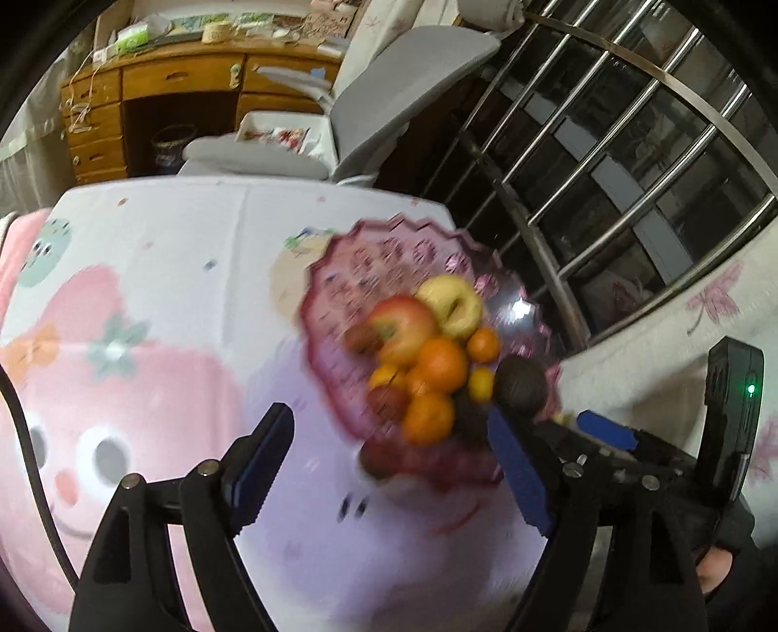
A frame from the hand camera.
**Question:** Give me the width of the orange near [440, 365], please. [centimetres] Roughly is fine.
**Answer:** 4 cm

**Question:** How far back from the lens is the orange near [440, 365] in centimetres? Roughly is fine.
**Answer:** 24 cm

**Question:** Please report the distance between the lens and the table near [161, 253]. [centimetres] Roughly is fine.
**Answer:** 25 cm

